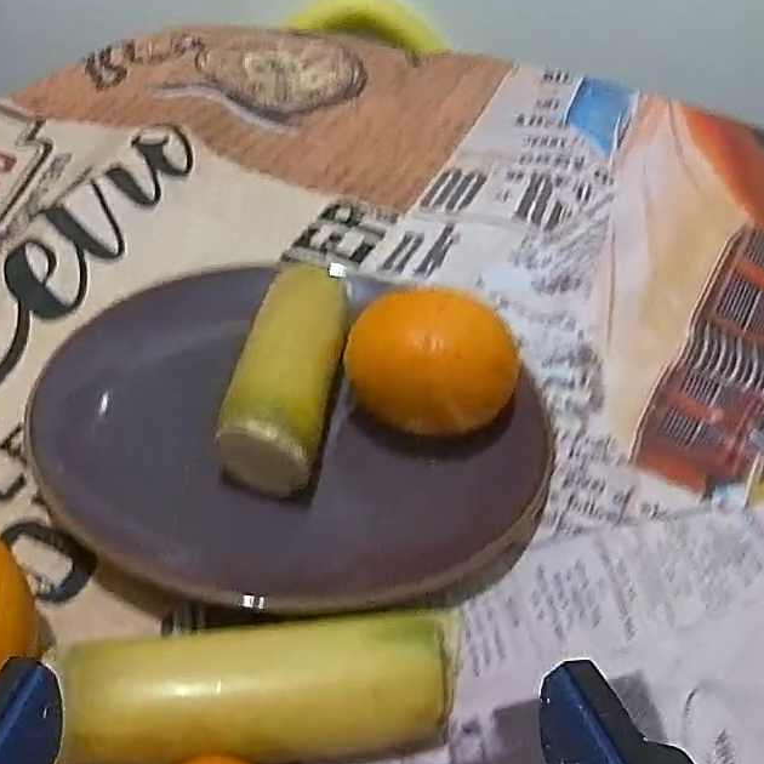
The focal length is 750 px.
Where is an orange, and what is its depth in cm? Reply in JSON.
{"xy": [432, 360], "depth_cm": 25.4}
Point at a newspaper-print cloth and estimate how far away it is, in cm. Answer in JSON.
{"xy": [741, 650], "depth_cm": 21.4}
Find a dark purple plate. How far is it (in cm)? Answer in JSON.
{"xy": [137, 456], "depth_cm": 26.5}
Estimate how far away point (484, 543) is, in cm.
22.6
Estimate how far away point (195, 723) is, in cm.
17.8
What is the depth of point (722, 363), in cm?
31.7
